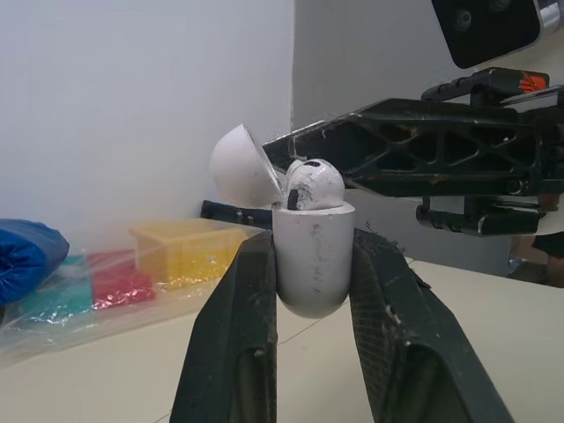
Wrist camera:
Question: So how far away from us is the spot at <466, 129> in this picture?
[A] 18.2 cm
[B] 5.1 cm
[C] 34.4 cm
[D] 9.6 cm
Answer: D

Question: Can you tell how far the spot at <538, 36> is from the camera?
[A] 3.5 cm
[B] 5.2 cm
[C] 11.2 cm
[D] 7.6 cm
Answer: C

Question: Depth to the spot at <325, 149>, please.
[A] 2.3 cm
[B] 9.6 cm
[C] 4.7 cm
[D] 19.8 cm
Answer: B

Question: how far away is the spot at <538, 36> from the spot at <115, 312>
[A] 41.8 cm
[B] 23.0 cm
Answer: A

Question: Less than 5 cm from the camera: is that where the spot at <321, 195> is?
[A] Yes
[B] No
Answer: B

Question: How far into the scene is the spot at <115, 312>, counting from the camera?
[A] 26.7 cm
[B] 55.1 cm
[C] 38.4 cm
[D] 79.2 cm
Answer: C

